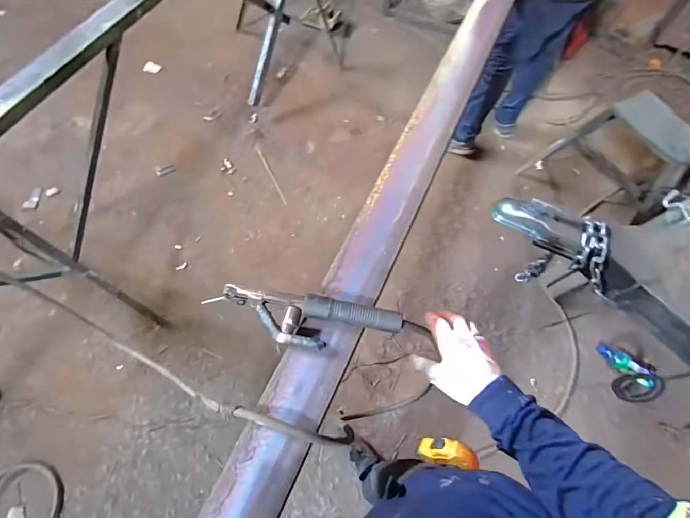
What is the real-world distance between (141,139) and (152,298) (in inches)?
31.15

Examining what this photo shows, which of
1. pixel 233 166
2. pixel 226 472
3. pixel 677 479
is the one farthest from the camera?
pixel 233 166

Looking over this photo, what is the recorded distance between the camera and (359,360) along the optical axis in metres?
1.437

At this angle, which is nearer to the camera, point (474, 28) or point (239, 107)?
point (474, 28)

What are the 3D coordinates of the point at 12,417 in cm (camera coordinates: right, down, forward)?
(-108.0, 51.5, 127.1)

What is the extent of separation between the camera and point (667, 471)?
51.97 inches

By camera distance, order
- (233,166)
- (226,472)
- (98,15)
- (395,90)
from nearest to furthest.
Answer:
(226,472) → (98,15) → (233,166) → (395,90)

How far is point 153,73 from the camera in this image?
6.917ft

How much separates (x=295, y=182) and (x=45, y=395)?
3.972ft

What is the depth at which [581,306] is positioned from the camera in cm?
150.8

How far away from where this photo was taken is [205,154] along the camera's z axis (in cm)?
180.8

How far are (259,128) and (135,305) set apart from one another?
101.4 cm

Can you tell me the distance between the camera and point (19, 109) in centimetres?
102.4

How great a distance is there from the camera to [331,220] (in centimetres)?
172.4

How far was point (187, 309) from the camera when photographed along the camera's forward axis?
1.497m

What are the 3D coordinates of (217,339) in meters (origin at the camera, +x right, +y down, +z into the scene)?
(-0.465, 0.293, 1.432)

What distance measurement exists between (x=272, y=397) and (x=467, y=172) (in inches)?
58.06

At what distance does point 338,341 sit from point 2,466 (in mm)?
1290

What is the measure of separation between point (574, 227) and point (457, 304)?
0.593m

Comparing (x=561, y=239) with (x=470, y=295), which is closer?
(x=561, y=239)

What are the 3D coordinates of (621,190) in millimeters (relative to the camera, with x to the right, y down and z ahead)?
(1242, -307, 1757)

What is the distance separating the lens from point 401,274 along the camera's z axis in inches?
63.73

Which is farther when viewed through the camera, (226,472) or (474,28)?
(474,28)
